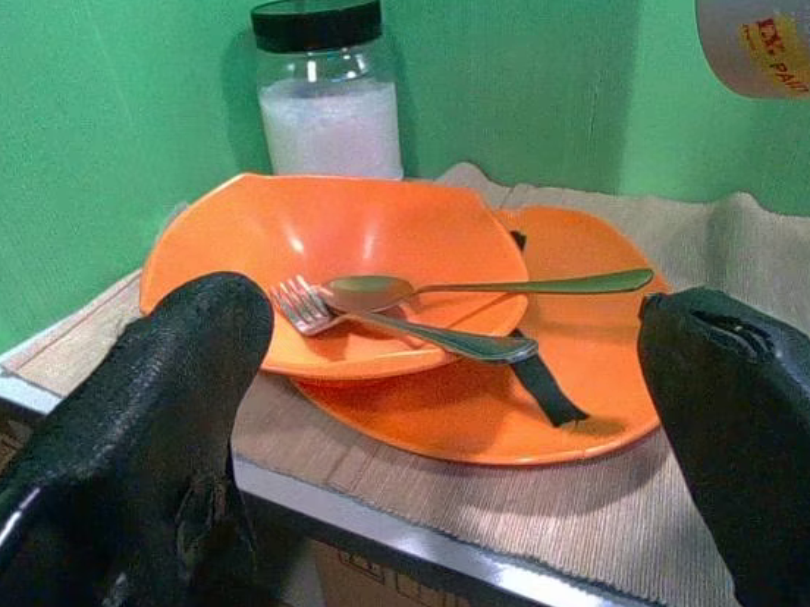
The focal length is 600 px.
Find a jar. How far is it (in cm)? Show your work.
Pixel: (327, 97)
Opposite edges: (259, 95), (393, 83)
Apparent size = √((393 − 259)² + (95 − 83)²) = 135 px
Physical size ≈ 9.9 cm
Distance = focal length × physical size / apparent size = 600 × 9.9 / 135 = 44.0 cm
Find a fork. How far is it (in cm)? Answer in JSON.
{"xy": [295, 295], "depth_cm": 32.9}
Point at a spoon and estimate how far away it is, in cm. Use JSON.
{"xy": [354, 293], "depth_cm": 33.1}
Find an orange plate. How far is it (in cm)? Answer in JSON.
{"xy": [467, 411], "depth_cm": 26.8}
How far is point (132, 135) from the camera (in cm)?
39.2
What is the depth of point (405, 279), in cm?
34.2
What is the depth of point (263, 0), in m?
0.465
